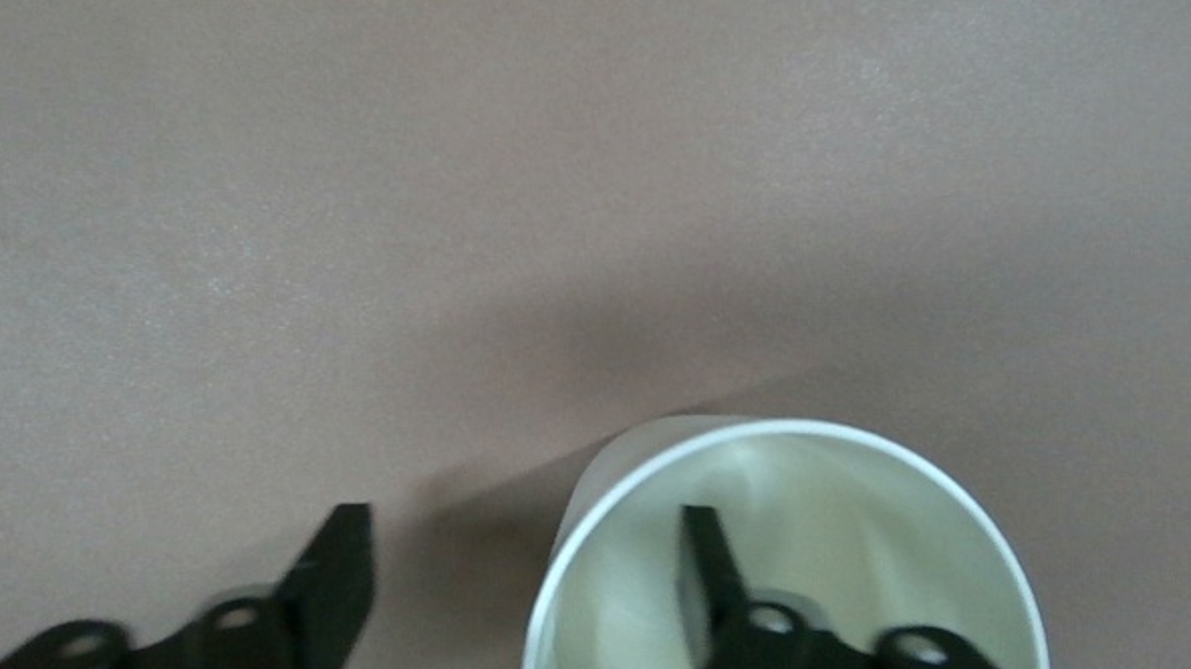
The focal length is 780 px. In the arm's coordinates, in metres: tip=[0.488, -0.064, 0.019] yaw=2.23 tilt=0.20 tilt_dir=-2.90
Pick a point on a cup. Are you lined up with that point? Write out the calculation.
Cup: at (837, 516)
Going straight down, the gripper lands at: (523, 568)
Offset right in the image ≈ 0.071 m
Offset up in the image ≈ 0.006 m
Image right, in the arm's axes = (cos(yaw), sin(yaw)) = (cos(2.23), sin(2.23)) = (-0.612, 0.790)
Image up, in the arm's axes = (-sin(yaw), cos(yaw)) = (-0.790, -0.612)
Move = offset right × image right + offset up × image up = 0.071 × (-0.612, 0.790) + 0.006 × (-0.790, -0.612) = (-0.048, 0.052) m
Goal = tip + move = (0.488, -0.064) + (-0.048, 0.052) = (0.440, -0.012) m
Distance to move = √((-0.048)² + 0.052²) = 0.071 m
Lined up (within 0.02 m)? 0.071 ≥ 0.02, so no
